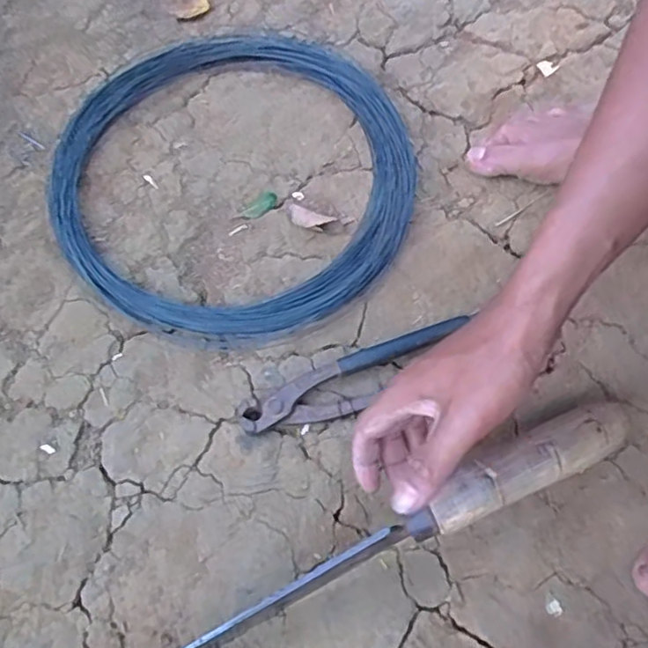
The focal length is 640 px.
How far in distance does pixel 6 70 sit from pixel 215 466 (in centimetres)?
47.1

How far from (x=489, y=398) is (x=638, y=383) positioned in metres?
0.22

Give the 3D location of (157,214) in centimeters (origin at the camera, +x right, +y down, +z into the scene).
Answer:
(-15.0, -9.9, 57.2)

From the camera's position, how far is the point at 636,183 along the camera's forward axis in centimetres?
31.0

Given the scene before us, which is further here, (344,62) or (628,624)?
(344,62)

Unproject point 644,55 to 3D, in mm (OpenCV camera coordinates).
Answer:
(151, -127, 299)

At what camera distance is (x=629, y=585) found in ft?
1.42

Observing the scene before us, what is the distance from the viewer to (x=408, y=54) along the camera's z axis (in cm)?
64.1

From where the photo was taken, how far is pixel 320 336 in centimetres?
51.9

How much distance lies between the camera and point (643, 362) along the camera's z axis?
496mm

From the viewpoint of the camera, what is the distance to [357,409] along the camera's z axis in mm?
481

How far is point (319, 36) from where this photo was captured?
65.1 centimetres

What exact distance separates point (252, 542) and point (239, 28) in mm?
505

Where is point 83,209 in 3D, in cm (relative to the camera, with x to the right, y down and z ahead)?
(-21.7, -10.4, 57.3)

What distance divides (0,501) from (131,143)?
0.34 meters

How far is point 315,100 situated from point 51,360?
342mm

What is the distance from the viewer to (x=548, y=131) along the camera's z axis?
0.55 metres

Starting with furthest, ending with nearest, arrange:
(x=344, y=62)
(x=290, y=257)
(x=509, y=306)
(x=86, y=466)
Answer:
1. (x=344, y=62)
2. (x=290, y=257)
3. (x=86, y=466)
4. (x=509, y=306)

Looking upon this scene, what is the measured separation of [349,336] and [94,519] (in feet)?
0.78

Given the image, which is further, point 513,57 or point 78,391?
point 513,57

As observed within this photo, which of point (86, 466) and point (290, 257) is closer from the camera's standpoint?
point (86, 466)

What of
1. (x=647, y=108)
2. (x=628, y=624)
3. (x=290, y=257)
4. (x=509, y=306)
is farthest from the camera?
(x=290, y=257)

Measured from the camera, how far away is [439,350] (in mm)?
361
